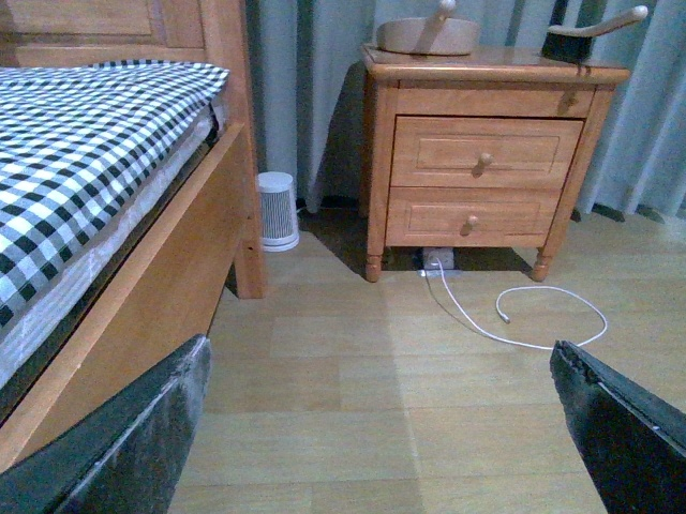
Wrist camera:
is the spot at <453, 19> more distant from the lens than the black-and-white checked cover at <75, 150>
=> yes
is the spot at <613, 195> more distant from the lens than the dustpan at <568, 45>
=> yes
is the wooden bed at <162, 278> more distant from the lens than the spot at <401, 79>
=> no
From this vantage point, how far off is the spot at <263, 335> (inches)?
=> approximately 35.0 inches
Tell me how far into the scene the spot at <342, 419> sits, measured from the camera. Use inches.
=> approximately 28.2 inches
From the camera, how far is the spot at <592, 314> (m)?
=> approximately 0.960 metres
